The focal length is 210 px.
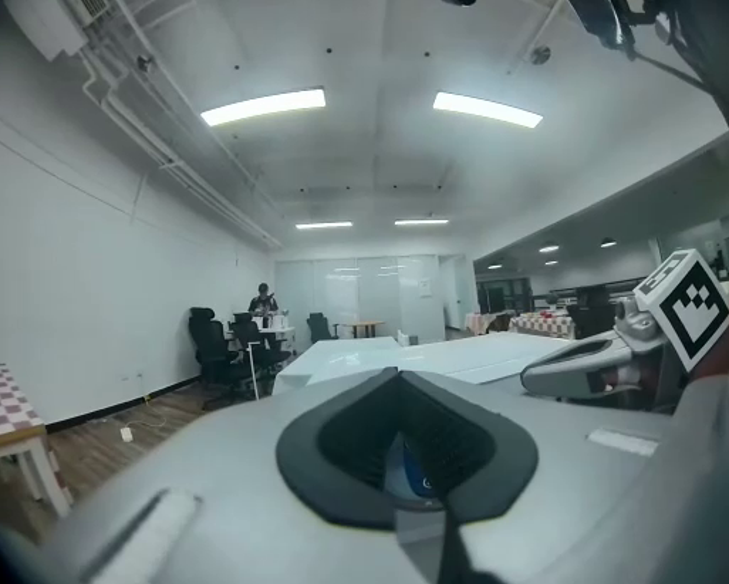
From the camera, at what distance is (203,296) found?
3.41 metres

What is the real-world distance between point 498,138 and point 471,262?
3.67m

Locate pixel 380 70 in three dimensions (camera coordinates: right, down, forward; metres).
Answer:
(0.079, -2.645, 1.796)

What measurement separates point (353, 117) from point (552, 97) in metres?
3.00

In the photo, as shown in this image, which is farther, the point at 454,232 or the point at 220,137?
the point at 454,232

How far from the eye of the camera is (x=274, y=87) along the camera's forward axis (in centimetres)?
198.5

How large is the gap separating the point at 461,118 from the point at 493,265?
4152 mm

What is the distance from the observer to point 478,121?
2.44 metres

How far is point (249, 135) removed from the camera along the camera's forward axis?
2853mm

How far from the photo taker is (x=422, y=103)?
89.04 inches

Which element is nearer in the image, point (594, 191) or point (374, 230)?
point (594, 191)

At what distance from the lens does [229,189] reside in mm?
3724

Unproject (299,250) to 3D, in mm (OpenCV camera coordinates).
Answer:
(-1868, -1139, 5986)

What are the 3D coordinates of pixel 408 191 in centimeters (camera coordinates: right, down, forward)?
(105.0, -250.5, 486.3)

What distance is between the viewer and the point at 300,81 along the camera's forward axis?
76.50 inches

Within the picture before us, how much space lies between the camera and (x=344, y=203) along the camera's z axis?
5.36m

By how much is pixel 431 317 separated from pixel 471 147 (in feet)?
14.40

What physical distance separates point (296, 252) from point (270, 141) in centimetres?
325.7

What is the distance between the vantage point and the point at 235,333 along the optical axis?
3140 millimetres

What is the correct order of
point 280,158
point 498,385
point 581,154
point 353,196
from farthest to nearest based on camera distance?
point 353,196 > point 280,158 > point 581,154 > point 498,385

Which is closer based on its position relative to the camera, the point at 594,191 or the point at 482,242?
the point at 594,191

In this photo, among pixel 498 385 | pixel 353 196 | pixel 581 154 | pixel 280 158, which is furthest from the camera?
pixel 353 196

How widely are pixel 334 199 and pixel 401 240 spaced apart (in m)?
2.19
